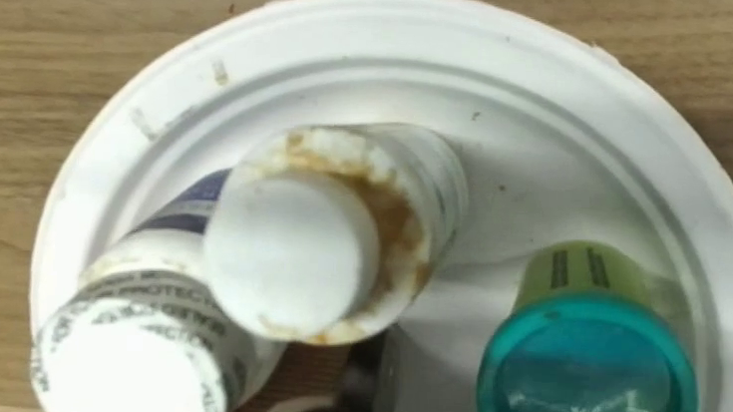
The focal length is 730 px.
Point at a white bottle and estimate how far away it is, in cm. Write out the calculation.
Position in the image: (341, 206)
Endpoints: (335, 126), (335, 343)
Apparent span = 343 - 126 = 217 px
Real span ~ 4.0 cm
Depth = focal length * real span / apparent span = 730 * 4.0 / 217 = 13.5 cm
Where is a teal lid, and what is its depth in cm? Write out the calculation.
Position in the image: (585, 380)
Endpoints: (477, 391), (696, 391)
Apparent span = 696 - 477 = 219 px
Real span ~ 4.8 cm
Depth = focal length * real span / apparent span = 730 * 4.8 / 219 = 16.0 cm
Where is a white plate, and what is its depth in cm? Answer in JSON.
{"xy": [589, 166], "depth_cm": 19.8}
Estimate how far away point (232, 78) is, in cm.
18.5
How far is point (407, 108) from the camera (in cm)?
19.8
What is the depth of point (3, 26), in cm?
20.3
